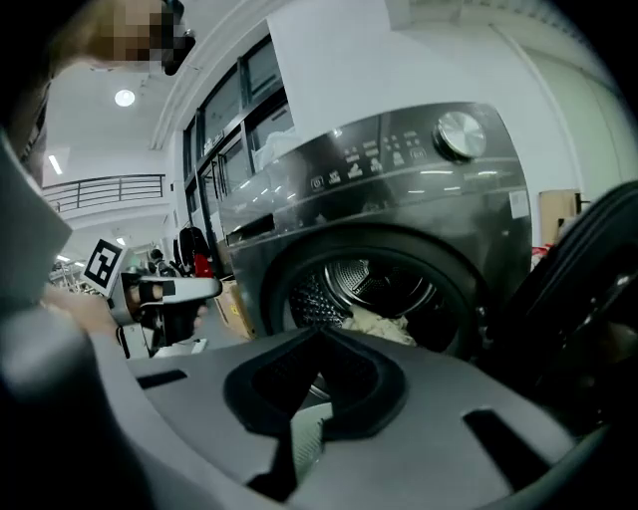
which farther the spot at x=359, y=254 or the spot at x=233, y=181: The spot at x=233, y=181
the spot at x=209, y=289 camera distance: 0.15 m
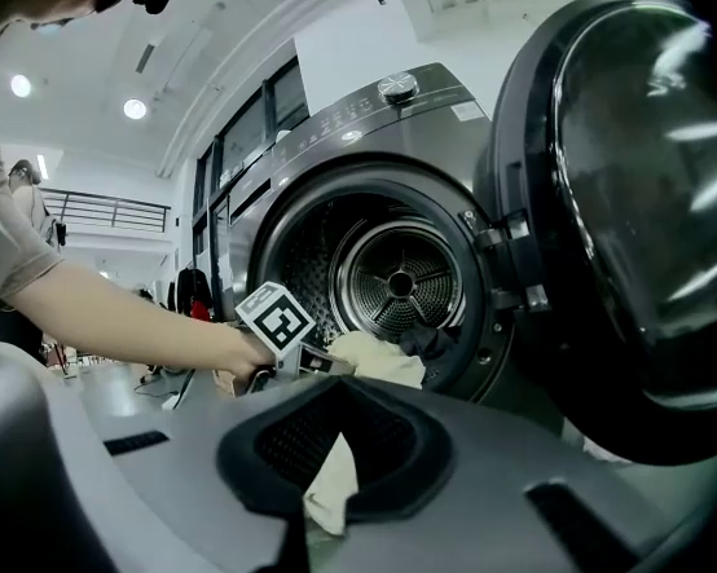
which farther the spot at x=210, y=192 or the spot at x=306, y=140: The spot at x=210, y=192
the spot at x=196, y=241 camera distance: 3.33 m
